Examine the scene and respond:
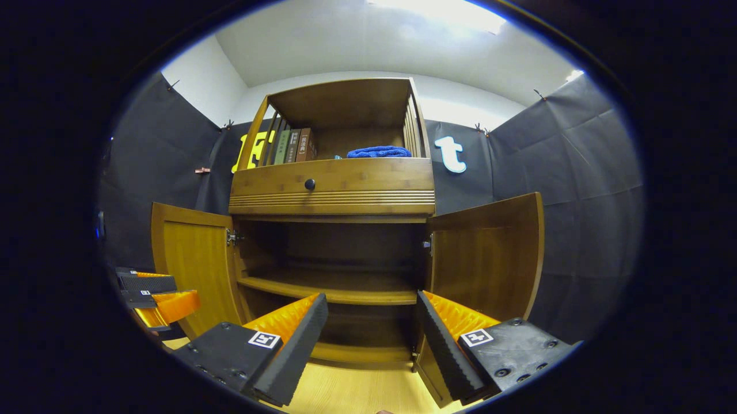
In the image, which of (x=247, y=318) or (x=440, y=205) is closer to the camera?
(x=247, y=318)

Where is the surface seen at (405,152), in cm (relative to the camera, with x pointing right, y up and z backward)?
(9.9, 18.6, -47.9)

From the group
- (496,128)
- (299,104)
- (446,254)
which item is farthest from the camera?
(496,128)

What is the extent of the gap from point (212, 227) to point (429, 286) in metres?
0.523

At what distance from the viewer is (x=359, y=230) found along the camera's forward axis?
744mm

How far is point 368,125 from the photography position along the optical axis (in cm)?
80.7

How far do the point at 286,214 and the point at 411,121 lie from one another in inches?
20.63

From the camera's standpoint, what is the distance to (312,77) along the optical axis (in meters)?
1.093

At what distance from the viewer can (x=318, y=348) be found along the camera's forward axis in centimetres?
44.5

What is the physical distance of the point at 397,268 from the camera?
0.723 m

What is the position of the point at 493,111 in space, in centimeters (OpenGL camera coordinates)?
(107.0, 98.3, -110.0)

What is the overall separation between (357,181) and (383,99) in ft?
1.600

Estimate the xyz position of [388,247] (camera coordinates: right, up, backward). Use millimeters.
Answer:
(79, -168, -741)

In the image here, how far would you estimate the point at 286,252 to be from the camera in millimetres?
705

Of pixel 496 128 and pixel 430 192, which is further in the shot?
pixel 496 128

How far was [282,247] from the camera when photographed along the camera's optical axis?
26.84 inches

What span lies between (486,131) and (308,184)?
135.2 cm

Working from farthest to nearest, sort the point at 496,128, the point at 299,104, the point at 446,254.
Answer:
the point at 496,128 → the point at 299,104 → the point at 446,254

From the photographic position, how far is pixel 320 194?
1.280 ft

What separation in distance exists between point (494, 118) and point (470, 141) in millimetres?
485

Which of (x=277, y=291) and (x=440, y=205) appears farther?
(x=440, y=205)

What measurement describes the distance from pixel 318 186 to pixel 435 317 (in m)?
0.364

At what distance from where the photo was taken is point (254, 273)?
46.6 centimetres
